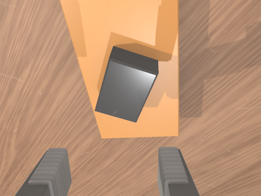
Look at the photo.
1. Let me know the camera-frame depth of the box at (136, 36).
Approximately 5.2 in.
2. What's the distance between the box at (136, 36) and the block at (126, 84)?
About 1.2 in apart.
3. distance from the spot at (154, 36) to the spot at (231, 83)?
Around 3.4 in, point to point.
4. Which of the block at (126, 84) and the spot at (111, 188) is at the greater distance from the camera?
The spot at (111, 188), I'd say.
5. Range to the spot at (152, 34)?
Somewhere near 5.2 in.
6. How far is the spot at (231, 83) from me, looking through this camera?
The depth is 7.0 in.
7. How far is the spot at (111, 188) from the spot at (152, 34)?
Best guess: 8.9 in.
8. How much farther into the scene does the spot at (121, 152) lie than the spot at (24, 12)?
Depth difference is 3.3 in.
